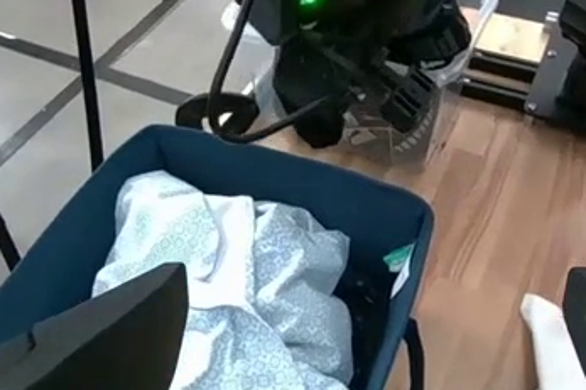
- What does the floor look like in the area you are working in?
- Part of the floor is brown wood-look planking, and part is grey tile with dark lines.
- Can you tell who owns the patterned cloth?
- No, I can't tell from the photo who owns the cloth.
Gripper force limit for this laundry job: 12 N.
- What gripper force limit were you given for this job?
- 12 N
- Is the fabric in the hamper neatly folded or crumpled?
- The fabric is crumpled in a loose heap.
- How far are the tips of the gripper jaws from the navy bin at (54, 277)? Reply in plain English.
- From the end effector fingertips to the navy bin at (54, 277) it is 40.8 cm.
